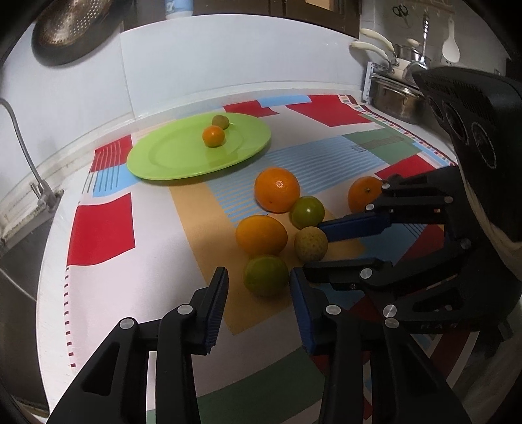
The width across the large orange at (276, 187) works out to 3.8 centimeters.
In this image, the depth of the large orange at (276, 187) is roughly 15.8 centimeters.
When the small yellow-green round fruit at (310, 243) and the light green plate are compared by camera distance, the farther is the light green plate.
